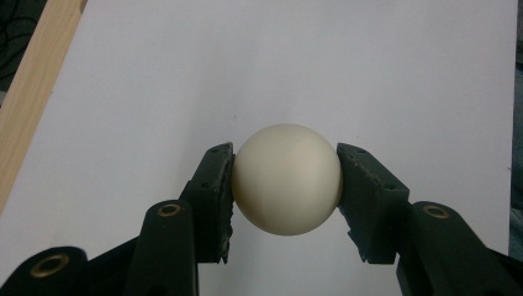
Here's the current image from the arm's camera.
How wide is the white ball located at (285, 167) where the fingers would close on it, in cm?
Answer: About 3.2 centimeters.
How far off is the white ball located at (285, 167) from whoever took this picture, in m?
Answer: About 0.072 meters.
